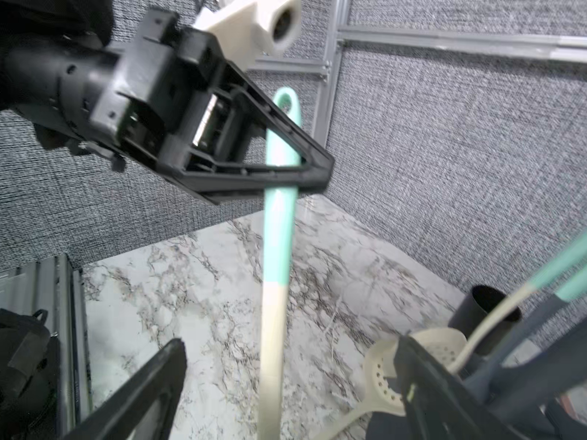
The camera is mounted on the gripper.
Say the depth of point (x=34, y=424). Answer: Point (x=34, y=424) sits about 32.7 centimeters away.
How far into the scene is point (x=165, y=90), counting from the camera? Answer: Around 11.5 centimeters.
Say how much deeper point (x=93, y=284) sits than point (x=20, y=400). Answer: Depth difference is 21.1 centimeters.
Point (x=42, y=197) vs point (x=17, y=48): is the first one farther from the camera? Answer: yes
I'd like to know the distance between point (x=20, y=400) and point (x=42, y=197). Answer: 37.4 centimeters
